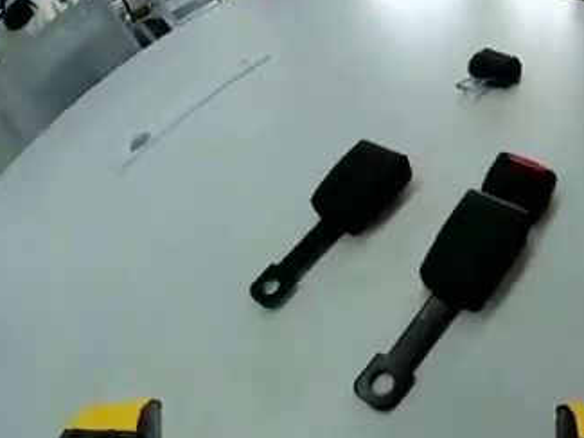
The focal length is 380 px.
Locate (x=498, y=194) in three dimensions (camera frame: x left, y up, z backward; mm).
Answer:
(-146, 18, -242)

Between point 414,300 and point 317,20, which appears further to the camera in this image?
point 317,20

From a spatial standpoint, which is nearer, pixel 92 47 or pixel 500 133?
pixel 500 133

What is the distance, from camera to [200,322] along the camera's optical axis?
27.9 centimetres

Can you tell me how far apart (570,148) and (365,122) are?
0.200 m

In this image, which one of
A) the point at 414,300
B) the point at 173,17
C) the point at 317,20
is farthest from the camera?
the point at 173,17

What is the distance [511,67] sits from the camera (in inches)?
13.05

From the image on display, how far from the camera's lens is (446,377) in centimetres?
19.4

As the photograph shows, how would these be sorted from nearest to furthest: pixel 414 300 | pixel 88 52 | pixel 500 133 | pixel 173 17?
1. pixel 414 300
2. pixel 500 133
3. pixel 88 52
4. pixel 173 17

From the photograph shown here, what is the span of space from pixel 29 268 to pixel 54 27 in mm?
931

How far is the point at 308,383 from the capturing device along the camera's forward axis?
8.74 inches

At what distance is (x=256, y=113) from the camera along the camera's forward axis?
0.444 meters

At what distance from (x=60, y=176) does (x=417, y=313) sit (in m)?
0.588

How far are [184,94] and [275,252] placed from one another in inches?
15.07

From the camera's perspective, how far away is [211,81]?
56.0cm

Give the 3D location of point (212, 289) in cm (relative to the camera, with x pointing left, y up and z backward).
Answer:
(6.4, -5.5, -29.4)

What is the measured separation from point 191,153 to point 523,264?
0.365 meters

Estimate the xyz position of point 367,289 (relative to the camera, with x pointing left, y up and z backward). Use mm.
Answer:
(-50, -48, -250)

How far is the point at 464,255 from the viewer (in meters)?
0.213

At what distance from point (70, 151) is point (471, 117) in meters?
0.638

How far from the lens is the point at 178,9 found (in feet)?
8.322

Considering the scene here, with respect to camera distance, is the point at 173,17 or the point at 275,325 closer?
the point at 275,325

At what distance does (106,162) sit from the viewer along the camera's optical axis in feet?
1.672
